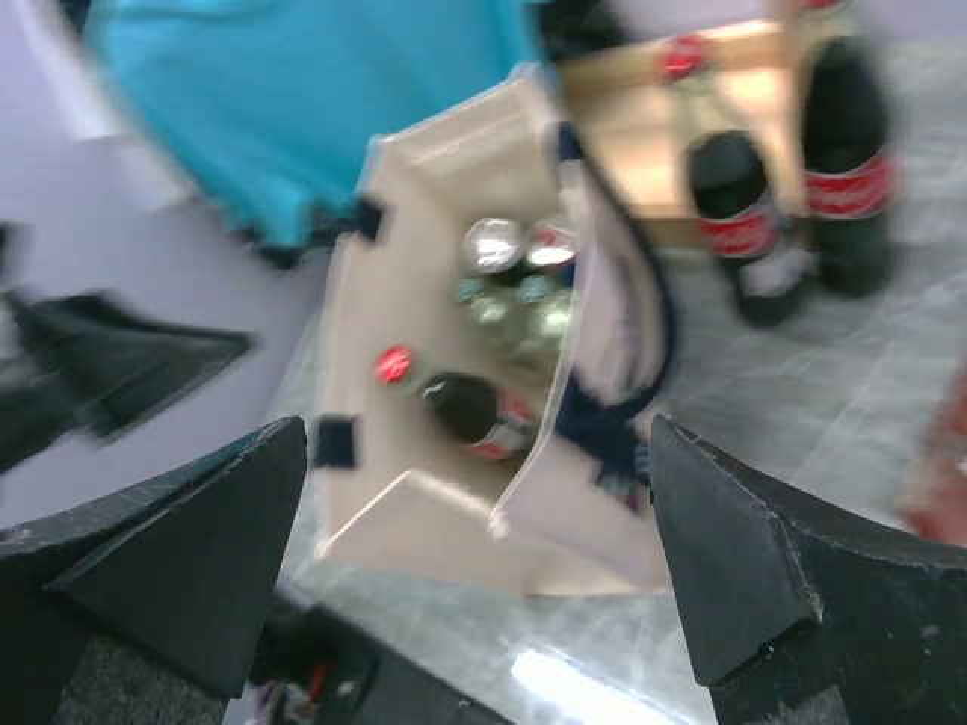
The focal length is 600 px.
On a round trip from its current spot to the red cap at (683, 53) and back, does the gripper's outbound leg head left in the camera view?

no

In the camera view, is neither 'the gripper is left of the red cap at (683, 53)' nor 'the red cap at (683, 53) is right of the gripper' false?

yes

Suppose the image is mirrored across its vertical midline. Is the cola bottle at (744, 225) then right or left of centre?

left

